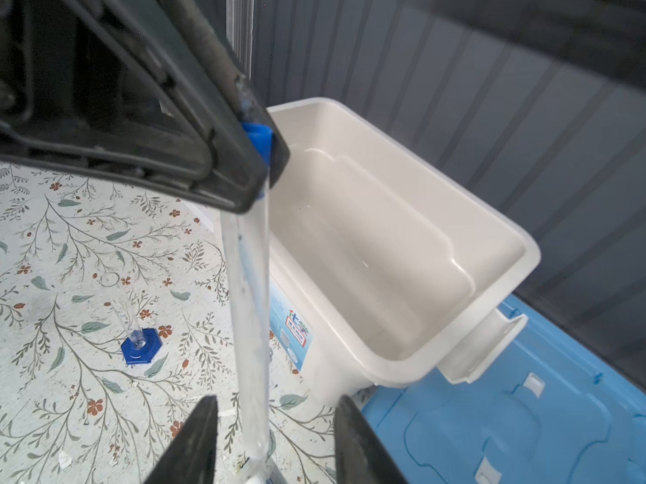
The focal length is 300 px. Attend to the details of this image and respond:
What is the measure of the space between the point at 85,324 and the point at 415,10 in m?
0.612

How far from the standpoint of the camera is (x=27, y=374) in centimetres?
26.8

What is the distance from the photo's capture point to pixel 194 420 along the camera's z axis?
0.075 meters

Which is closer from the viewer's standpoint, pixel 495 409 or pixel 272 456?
pixel 272 456

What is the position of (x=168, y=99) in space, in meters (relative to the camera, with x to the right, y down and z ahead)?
(-0.037, -0.032, 0.065)

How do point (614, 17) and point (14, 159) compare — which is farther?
point (614, 17)

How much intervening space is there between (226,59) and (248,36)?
77.2cm

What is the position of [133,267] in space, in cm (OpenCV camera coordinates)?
(-26.7, 3.4, 37.8)

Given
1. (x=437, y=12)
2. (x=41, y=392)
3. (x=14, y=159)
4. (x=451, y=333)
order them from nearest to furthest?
(x=14, y=159) → (x=451, y=333) → (x=41, y=392) → (x=437, y=12)

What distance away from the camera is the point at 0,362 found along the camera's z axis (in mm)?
267

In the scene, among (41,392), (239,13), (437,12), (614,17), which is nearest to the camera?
(41,392)

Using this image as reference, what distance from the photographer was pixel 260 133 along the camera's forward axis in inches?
3.10

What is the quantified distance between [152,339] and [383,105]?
520 millimetres

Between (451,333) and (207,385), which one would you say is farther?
(207,385)

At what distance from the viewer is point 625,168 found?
0.405 metres

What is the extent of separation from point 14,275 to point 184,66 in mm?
462

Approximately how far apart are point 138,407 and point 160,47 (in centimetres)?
33.9

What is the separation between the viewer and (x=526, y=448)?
0.361 m

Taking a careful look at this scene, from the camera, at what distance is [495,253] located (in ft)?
1.112

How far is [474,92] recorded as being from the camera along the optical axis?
0.466m

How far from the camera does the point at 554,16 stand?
1.269 feet

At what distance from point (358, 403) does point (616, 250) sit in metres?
0.382

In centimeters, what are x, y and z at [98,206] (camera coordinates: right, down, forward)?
(-36.7, -5.4, 42.9)
